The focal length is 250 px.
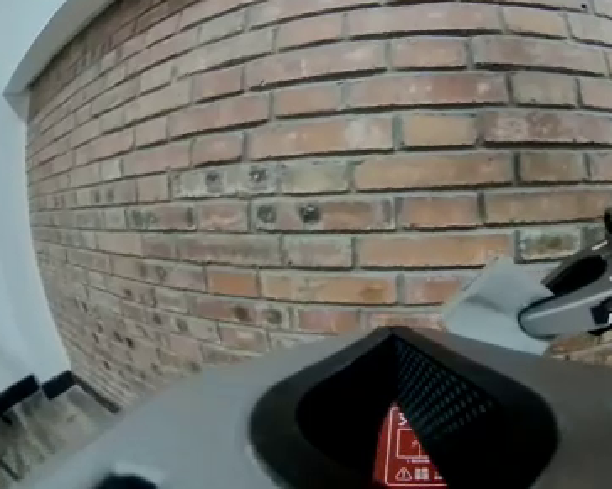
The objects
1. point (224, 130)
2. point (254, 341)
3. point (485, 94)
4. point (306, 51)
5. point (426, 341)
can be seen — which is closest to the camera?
point (426, 341)

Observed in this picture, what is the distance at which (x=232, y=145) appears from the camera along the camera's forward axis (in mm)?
422

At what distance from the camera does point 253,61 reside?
0.375 meters

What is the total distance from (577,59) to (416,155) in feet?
1.022

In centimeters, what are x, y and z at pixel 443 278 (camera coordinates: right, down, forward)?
(19.7, 5.5, 33.7)

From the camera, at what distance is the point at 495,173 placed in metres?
0.272

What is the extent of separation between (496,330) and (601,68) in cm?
43.5

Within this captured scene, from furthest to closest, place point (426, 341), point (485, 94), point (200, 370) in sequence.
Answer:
point (200, 370)
point (485, 94)
point (426, 341)

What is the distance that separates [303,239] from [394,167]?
180mm

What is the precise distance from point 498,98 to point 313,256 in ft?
1.206

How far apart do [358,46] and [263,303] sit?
0.455 meters

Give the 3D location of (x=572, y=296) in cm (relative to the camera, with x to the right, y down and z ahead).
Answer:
(20.1, 5.1, 12.9)

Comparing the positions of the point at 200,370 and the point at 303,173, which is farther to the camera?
the point at 200,370

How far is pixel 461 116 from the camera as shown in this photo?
273 millimetres

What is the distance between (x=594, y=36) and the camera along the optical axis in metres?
0.140

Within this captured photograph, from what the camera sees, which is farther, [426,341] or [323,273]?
[323,273]

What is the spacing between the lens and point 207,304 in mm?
531

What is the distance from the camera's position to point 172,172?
49.3 centimetres

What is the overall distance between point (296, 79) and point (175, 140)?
0.273 metres

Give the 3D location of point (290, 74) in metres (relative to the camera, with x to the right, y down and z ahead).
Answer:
(-0.038, -0.264, 0.356)

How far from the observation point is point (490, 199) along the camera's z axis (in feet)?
0.930

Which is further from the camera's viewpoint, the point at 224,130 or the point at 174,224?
the point at 174,224

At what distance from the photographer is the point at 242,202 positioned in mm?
438
